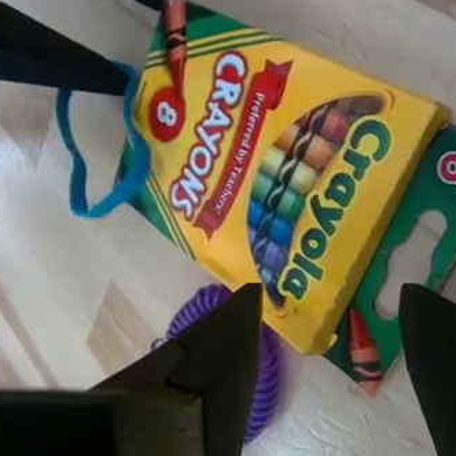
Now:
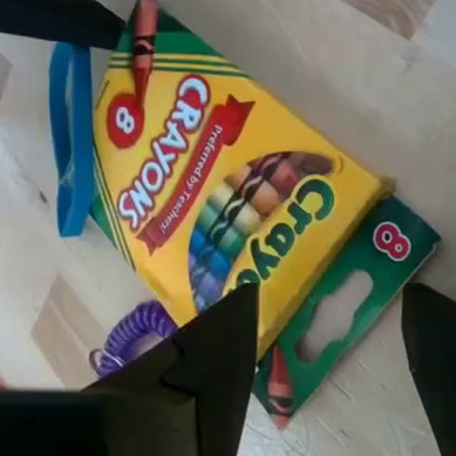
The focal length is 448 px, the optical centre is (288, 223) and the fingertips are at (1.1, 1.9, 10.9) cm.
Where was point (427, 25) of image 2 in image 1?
out of view
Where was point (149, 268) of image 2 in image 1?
[208, 253]
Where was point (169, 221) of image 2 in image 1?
[224, 200]
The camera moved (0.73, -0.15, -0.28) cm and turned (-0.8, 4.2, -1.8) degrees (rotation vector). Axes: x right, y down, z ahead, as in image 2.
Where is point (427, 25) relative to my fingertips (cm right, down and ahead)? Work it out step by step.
Same point in image 1: out of view, so can't triangulate
Estimated depth ≈ 10.5 cm
Right of the camera = (x - centre x) · depth / focal length = (427 - 288) · 10.5 / 448 = 3.3 cm
Down from the camera = (y - centre y) · depth / focal length = (25 - 223) · 10.5 / 448 = -4.6 cm
Offset = (right, down, depth) - fingertips = (3.3, -4.6, 10.5) - (1.1, 1.9, 10.9) = (2.2, -6.5, -0.4) cm
Between the fingers? no
